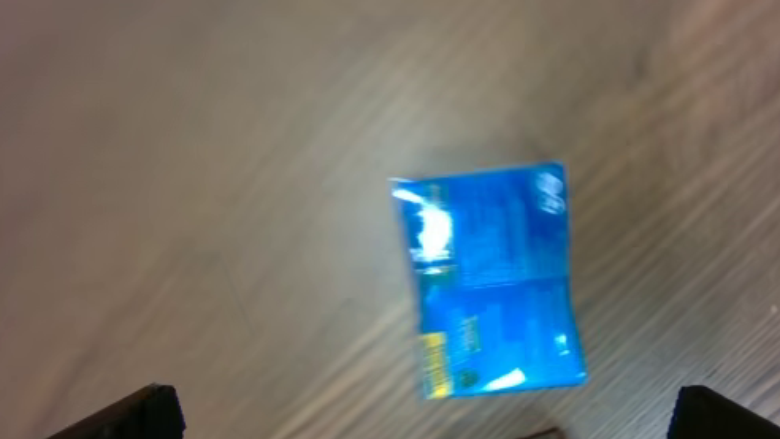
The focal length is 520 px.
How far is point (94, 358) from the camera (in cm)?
31.9
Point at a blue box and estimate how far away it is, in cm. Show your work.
Location: (484, 219)
Endpoints: (477, 174), (501, 391)
Span in pixels = √((501 − 477)² + (391 − 174)²) = 218 px
Real span ≈ 10.9 cm
Distance = focal length × real span ÷ span in pixels = 520 × 10.9 ÷ 218 = 26.0 cm
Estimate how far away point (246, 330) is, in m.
0.30
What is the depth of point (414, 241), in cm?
25.6
